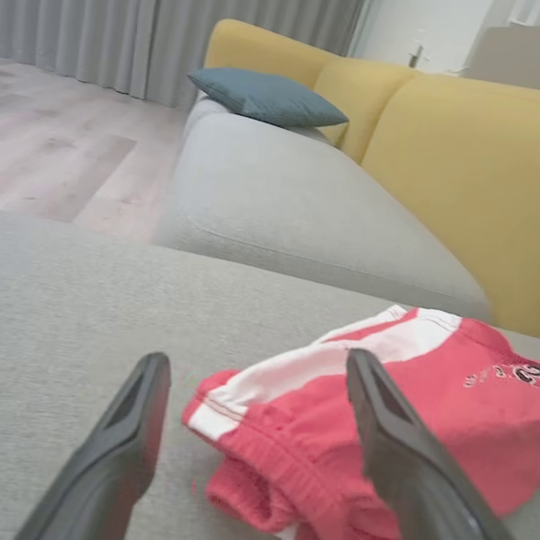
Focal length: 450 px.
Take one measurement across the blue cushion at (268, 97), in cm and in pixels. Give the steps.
Actual span ≈ 65.1 cm
Endpoints: (189, 75), (347, 119)
Apparent span = √((347 − 189)² + (119 − 75)²) = 164 px
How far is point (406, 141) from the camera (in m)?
1.32
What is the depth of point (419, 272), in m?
0.71
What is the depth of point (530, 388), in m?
0.28
